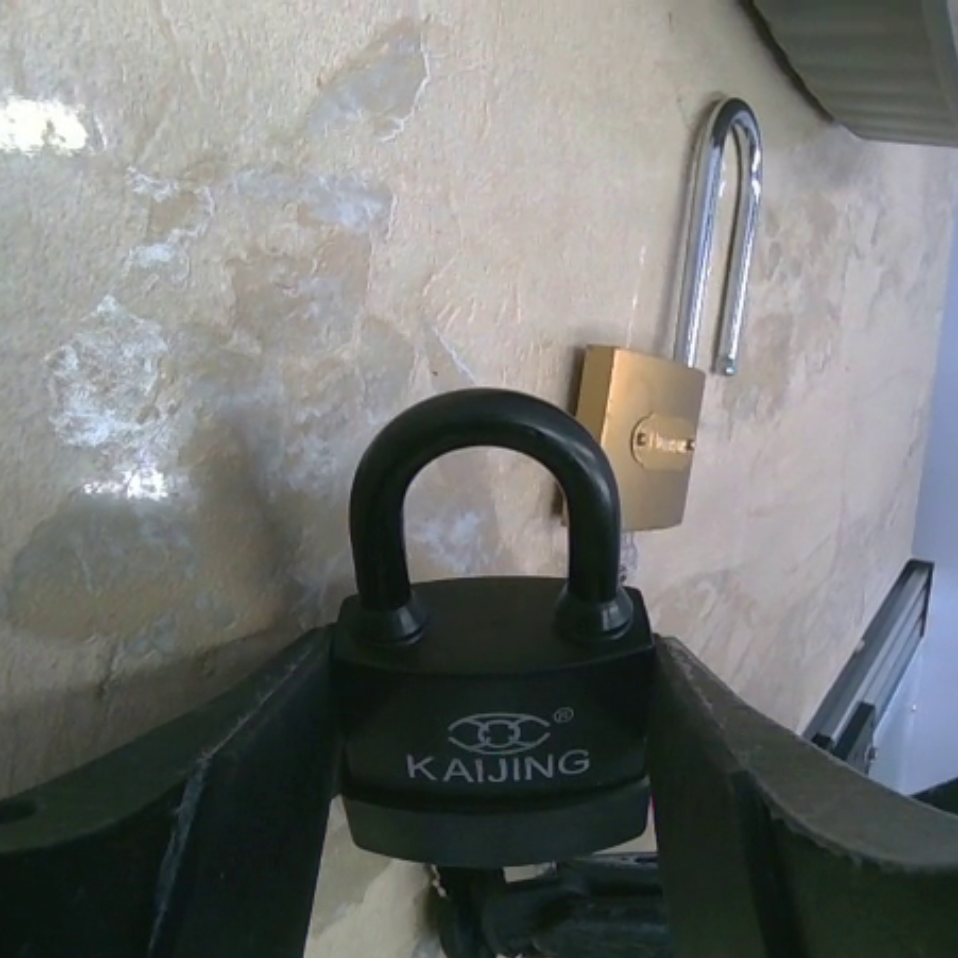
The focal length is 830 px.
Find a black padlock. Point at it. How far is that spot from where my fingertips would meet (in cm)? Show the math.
Where the fingertips would meet: at (492, 653), depth ≈ 14.8 cm
Black padlock: at (493, 695), depth ≈ 12.7 cm
Forward = object depth − fingertip depth = 12.7 − 14.8 = -2.1 cm
Right of the fingertips ≈ 0.1 cm
Down from the fingertips ≈ 0.3 cm
Distance = √(forward² + right² + down²) = √((-2.1)² + 0.1² + 0.3²) = 2.1 cm
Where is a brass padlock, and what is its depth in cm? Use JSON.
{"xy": [640, 402], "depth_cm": 20.7}
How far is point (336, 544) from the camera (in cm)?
15.2
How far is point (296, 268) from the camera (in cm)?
13.3
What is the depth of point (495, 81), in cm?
16.3
